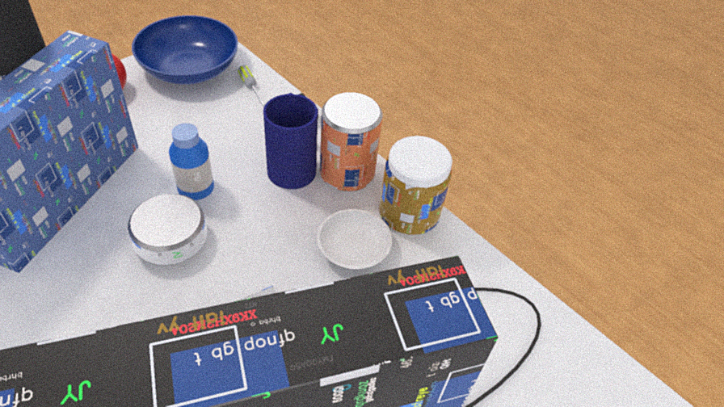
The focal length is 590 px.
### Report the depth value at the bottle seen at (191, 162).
Maybe 69.5cm.

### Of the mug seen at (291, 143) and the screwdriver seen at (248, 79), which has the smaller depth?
It's the mug.

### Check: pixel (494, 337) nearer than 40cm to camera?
yes

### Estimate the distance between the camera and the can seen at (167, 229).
About 66.7cm.

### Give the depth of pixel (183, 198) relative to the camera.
69.9cm from the camera.

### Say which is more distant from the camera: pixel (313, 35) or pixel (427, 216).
The more distant is pixel (313, 35).

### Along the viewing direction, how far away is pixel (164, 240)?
It's 65.7cm away.

